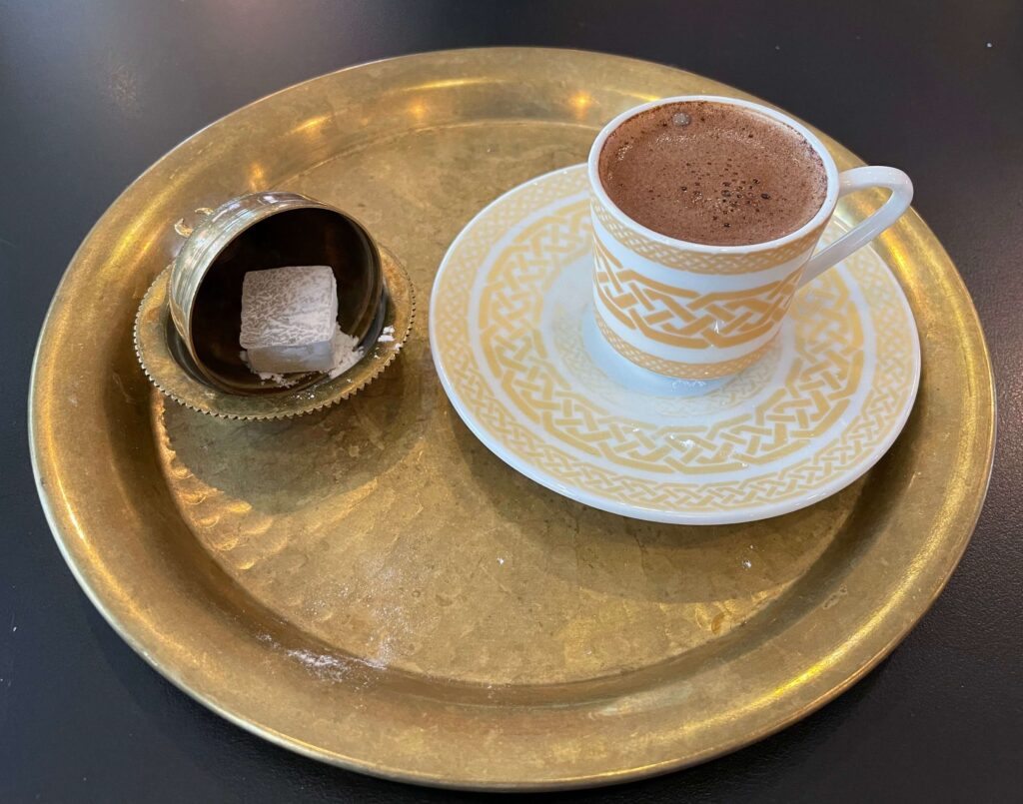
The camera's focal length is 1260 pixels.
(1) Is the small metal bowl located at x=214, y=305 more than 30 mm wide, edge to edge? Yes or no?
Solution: Yes
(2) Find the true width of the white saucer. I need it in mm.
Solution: 119 mm
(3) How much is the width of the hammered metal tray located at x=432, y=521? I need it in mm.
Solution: 222 mm
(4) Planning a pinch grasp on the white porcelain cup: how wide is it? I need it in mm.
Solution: 65 mm
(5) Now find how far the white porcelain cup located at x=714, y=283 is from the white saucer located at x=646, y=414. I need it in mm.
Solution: 43 mm
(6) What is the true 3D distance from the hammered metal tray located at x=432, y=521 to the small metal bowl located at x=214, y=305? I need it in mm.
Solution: 81 mm
